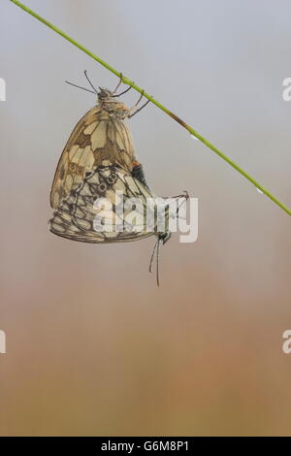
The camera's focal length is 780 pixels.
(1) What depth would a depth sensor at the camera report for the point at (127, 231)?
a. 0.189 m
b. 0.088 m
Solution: a. 0.189 m
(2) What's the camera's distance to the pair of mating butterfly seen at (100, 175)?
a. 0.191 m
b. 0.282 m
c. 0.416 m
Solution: a. 0.191 m
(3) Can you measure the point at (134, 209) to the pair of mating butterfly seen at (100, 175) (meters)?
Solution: 0.012 m
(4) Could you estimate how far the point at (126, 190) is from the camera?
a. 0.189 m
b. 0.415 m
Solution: a. 0.189 m
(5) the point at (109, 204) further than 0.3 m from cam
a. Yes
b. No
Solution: b. No
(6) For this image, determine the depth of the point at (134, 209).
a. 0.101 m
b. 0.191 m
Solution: b. 0.191 m
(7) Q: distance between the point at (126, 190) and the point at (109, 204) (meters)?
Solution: 0.007 m
